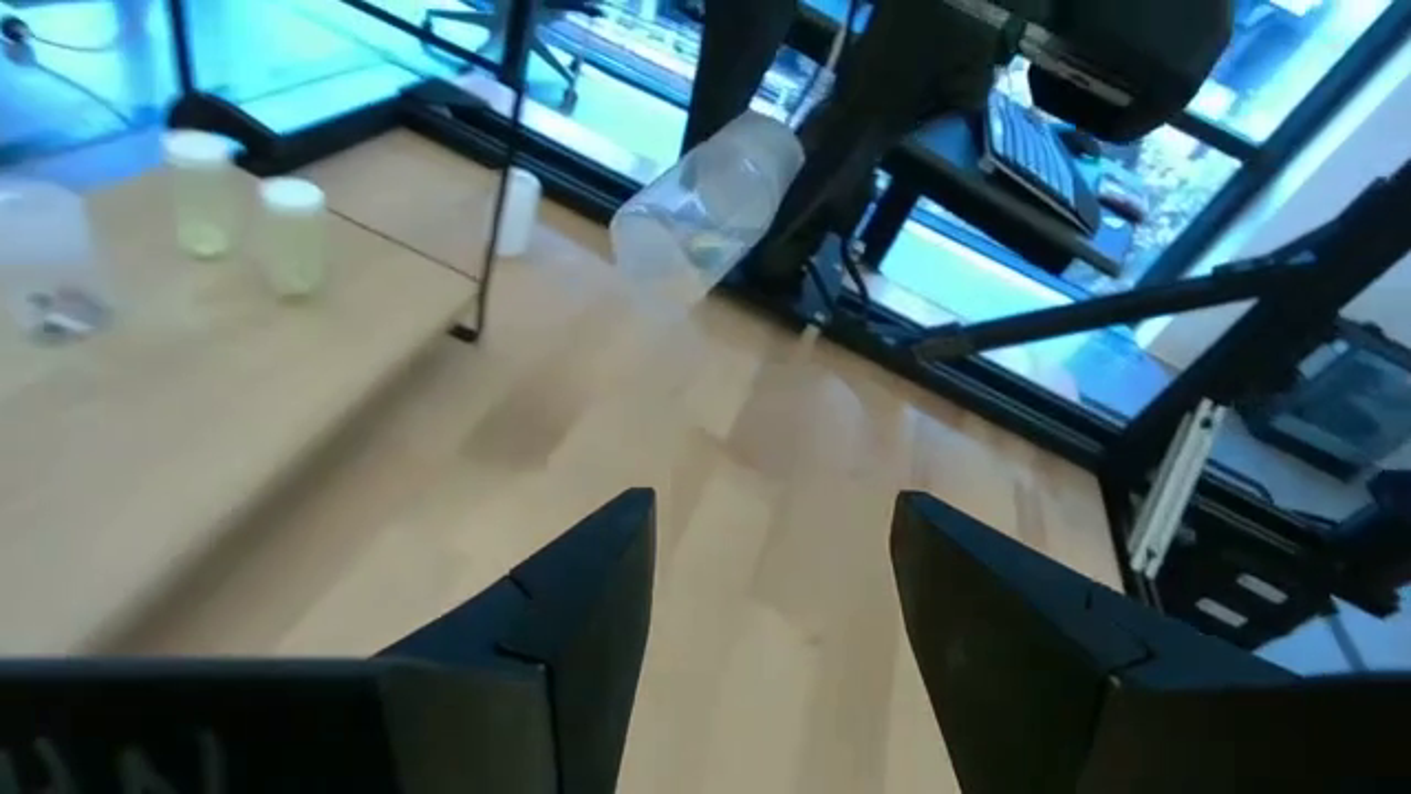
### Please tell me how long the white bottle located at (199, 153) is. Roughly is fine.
approximately 7 cm

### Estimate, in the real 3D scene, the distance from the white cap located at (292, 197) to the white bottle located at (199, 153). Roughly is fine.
approximately 5 cm

